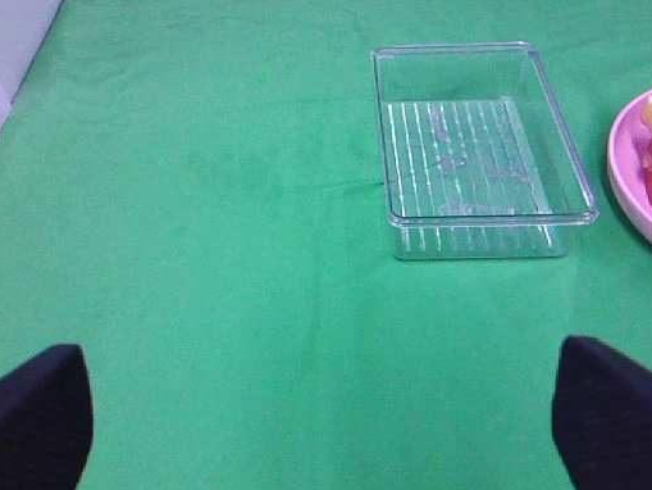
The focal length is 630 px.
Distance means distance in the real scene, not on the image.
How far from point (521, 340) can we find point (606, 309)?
63mm

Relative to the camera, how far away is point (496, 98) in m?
0.548

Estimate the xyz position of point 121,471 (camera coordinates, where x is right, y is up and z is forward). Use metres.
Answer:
(-0.113, -0.124, 0.356)

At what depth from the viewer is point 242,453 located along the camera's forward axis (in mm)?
361

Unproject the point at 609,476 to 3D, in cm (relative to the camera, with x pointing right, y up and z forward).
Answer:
(4.5, -3.7, 10.5)

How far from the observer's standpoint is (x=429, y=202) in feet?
1.553

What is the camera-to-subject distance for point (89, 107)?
1.797ft

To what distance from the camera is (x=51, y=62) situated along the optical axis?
58.9 centimetres

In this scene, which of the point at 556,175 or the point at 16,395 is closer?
the point at 16,395

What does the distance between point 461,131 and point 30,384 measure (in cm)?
46.7

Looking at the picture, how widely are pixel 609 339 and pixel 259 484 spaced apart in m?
0.231

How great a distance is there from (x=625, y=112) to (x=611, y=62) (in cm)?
11.6

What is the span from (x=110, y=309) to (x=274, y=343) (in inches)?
4.43

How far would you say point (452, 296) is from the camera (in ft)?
1.391

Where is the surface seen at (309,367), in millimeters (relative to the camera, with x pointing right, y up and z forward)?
(-10, -75, 393)

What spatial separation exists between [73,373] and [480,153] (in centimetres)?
43.9

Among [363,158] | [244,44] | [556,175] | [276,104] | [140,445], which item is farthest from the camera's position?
[244,44]

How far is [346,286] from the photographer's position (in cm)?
43.0

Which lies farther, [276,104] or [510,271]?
[276,104]

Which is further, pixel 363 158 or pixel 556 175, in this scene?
pixel 363 158

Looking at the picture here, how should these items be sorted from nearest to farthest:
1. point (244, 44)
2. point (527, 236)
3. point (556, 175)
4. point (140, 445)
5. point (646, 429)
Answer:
point (646, 429) < point (140, 445) < point (527, 236) < point (556, 175) < point (244, 44)

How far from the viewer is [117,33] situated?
61.6 centimetres

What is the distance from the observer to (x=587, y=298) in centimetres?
42.2
